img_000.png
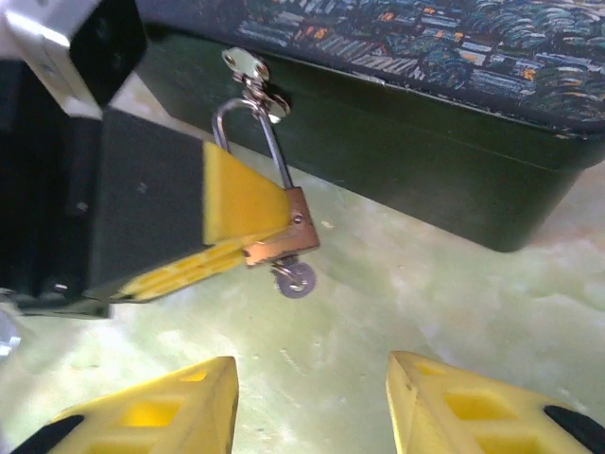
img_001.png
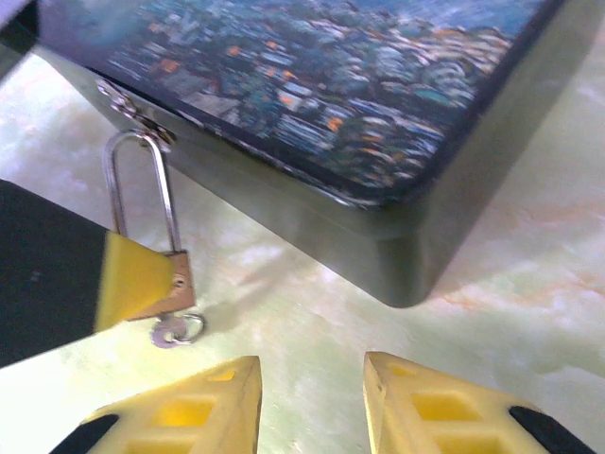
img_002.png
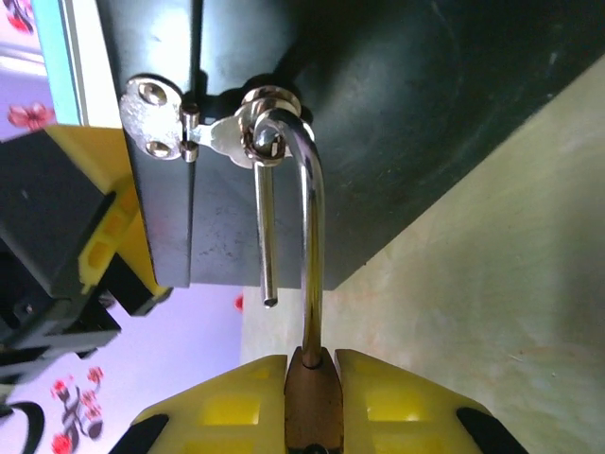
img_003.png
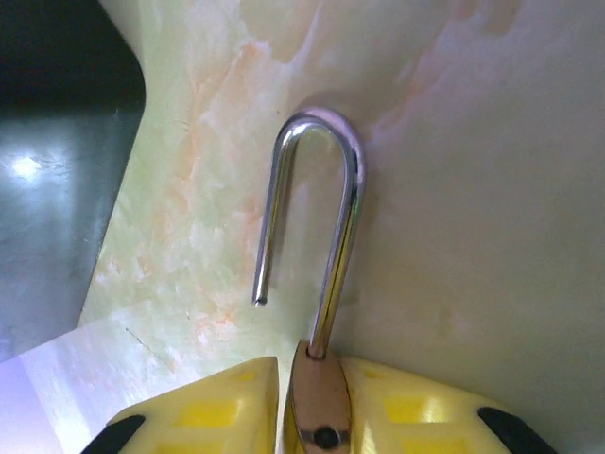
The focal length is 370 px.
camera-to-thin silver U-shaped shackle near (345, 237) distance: 7.6 cm
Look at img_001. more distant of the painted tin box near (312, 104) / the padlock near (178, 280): the padlock
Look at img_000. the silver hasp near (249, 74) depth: 14.9 cm
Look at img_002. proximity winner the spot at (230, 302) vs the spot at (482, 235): the spot at (482, 235)
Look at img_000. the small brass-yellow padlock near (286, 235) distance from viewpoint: 14.0 cm
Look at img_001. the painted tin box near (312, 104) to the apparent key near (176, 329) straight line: 12.6 cm
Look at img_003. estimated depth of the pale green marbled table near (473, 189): 5.9 cm
